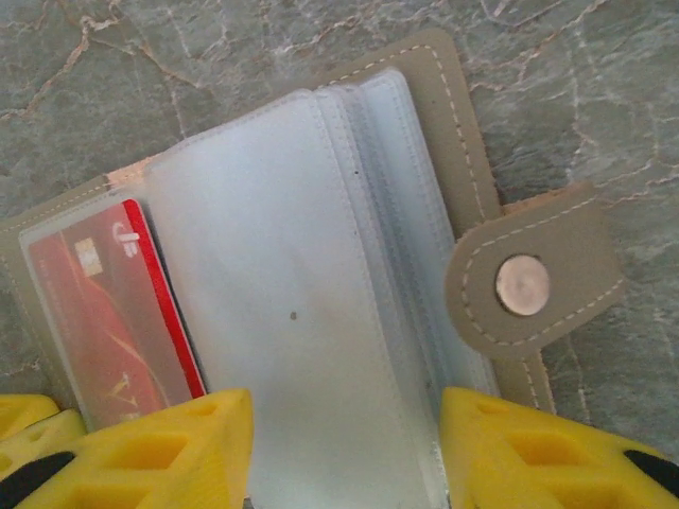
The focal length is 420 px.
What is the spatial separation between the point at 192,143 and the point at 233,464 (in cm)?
7.1

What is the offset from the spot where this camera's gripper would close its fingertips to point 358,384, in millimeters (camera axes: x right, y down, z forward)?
(3, -6, -3)

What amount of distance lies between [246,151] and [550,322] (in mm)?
68

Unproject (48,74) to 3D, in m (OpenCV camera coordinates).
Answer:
(-0.095, -0.056, 0.132)

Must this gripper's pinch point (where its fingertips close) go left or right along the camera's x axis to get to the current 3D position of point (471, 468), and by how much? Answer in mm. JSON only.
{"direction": "right", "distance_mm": 22}

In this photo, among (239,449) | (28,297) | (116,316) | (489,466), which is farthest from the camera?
(28,297)

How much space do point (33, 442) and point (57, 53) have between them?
0.121m

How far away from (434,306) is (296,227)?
1.43 inches

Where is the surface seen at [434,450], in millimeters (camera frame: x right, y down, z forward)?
(20, 45, 93)

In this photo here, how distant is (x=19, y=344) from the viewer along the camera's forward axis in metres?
0.158

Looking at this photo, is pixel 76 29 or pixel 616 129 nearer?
pixel 616 129

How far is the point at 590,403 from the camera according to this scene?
0.091 m

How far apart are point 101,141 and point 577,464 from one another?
0.478ft

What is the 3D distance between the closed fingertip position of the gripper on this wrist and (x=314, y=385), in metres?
0.008

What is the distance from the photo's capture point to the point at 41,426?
0.133 meters

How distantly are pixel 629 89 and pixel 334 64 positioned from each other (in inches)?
2.47

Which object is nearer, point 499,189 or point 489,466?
point 489,466

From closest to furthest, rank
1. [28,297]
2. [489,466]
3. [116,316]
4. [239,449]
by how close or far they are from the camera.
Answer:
[489,466]
[239,449]
[116,316]
[28,297]

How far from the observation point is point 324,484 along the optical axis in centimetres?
9.9

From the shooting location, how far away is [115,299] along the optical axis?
123mm

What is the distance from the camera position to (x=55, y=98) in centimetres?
13.2

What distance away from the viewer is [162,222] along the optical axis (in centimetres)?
10.6

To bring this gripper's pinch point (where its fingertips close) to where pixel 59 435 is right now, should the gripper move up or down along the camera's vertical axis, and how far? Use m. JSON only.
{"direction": "down", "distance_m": 0.024}

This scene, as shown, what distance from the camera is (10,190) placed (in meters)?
0.146

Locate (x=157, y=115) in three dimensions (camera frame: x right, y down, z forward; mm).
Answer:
(-54, -39, 119)

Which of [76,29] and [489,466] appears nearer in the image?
[489,466]

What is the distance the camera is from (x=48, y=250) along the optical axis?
0.131 metres
